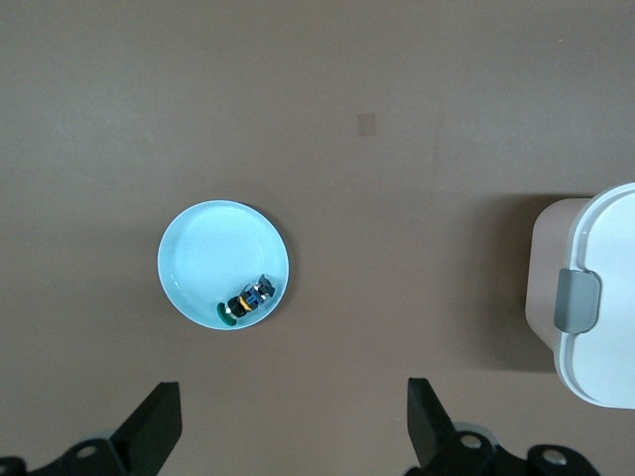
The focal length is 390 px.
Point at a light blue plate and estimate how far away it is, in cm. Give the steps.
Position in the image: (219, 245)
Edge pixels: (158, 265), (288, 265)
Size in the image = 288 - 158 = 130 px
Physical size ≈ 18.4 cm
Distance = focal length * physical size / size in the image = 390 * 18.4 / 130 = 55.2 cm
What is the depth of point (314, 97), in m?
0.510
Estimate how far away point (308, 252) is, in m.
0.544
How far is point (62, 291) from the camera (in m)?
0.573
